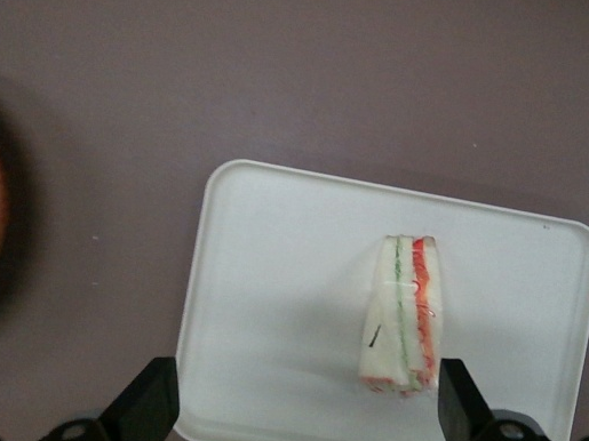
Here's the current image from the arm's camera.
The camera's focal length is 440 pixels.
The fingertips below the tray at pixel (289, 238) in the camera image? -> yes
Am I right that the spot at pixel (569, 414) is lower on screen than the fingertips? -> yes
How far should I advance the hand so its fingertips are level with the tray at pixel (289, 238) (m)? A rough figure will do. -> about 0.26m
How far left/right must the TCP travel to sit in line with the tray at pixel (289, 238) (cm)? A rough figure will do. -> left by 4cm
